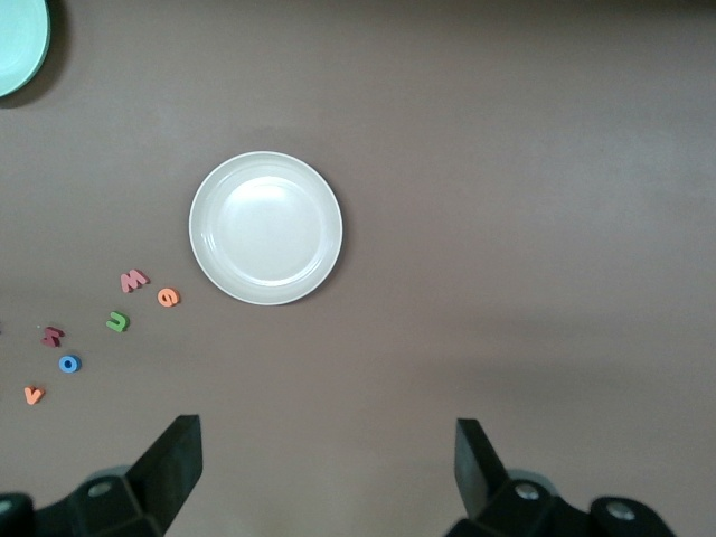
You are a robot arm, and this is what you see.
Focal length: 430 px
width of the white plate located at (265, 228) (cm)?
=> 19.8 cm.
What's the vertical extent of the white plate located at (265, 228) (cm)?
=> 2.1 cm.
